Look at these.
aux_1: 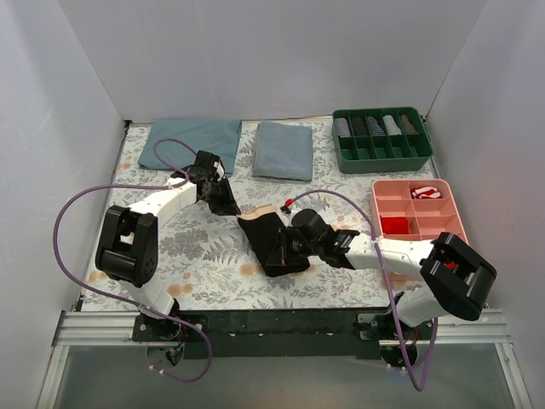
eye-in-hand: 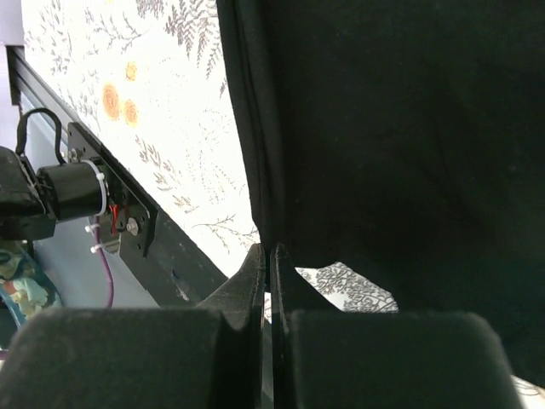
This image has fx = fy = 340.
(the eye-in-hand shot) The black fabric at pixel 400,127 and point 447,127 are 1.8 cm apart.
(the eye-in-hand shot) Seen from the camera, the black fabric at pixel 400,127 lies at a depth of 14.7 cm.
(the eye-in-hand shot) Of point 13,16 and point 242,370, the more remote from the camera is point 13,16.
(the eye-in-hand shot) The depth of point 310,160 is 17.0 cm.
